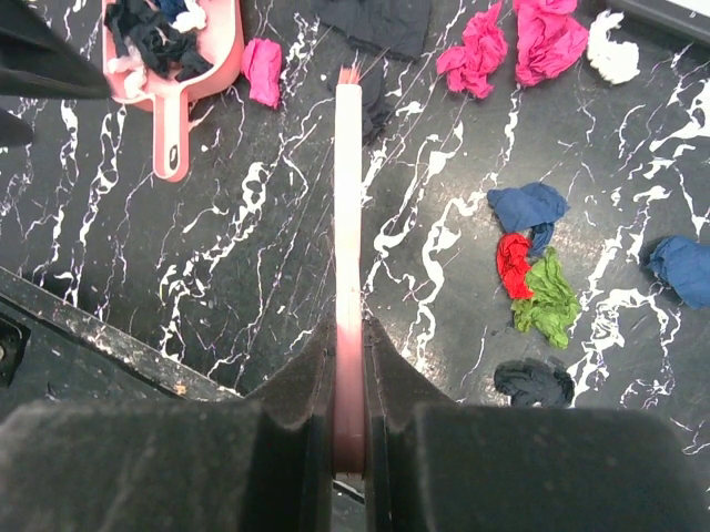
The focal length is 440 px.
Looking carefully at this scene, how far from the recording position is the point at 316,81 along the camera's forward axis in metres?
0.370

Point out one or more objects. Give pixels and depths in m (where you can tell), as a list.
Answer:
- table [255, 277]: 0.388 m
- loose paper scraps [530, 206]: 0.311 m
- brush [348, 200]

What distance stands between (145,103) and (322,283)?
0.221m

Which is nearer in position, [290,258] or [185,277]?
[290,258]

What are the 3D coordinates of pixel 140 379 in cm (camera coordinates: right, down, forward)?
(-21.3, 10.8, 42.6)

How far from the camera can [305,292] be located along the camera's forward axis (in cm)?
37.7

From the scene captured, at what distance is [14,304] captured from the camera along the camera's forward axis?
0.463 metres

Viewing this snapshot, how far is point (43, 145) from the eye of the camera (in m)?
0.441

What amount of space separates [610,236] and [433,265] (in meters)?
0.132

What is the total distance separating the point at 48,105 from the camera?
0.438 m

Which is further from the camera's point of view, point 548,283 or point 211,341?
point 211,341

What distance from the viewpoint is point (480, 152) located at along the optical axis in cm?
33.9

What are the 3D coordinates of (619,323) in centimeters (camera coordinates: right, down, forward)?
(19.5, 3.9, 31.9)

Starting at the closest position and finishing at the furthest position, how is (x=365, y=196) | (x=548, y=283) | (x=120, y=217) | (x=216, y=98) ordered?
(x=548, y=283) → (x=365, y=196) → (x=216, y=98) → (x=120, y=217)

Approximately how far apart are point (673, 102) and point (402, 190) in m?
0.203

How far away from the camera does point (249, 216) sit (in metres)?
0.388

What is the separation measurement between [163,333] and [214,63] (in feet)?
0.826

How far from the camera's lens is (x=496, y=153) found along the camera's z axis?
1.104ft
